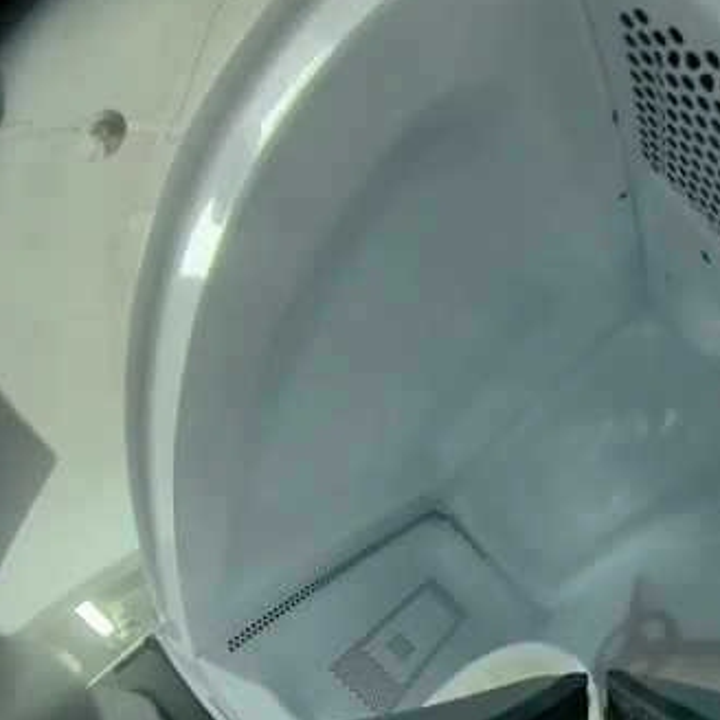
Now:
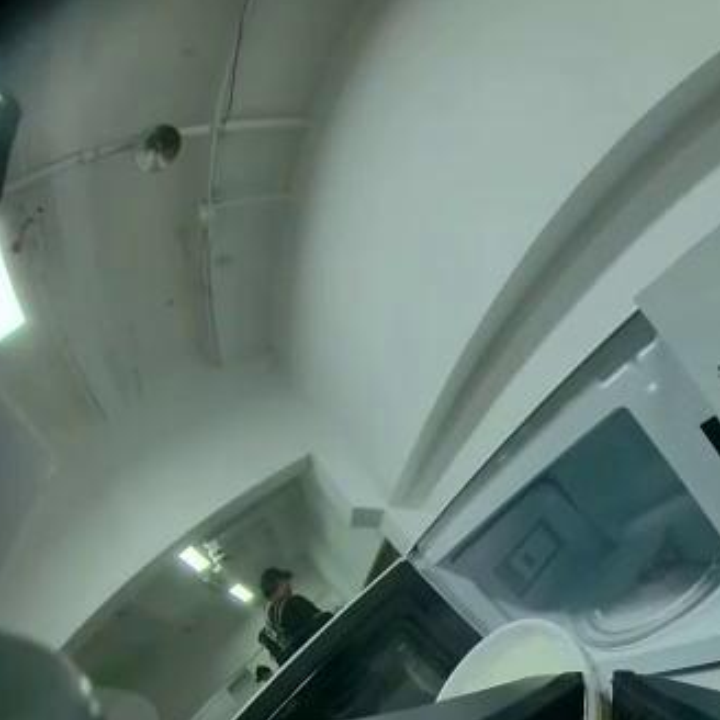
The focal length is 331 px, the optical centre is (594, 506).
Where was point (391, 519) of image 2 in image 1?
hidden
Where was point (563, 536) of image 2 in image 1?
[465, 606]
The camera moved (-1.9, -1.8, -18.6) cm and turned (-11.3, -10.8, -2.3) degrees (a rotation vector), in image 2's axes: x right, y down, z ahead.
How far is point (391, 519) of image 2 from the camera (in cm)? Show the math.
In image 1: hidden, so can't triangulate
Depth ≈ 203.6 cm
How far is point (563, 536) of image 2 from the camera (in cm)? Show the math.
In image 1: (465, 606)
Lens distortion: too large to triangulate
Depth ≈ 53.6 cm
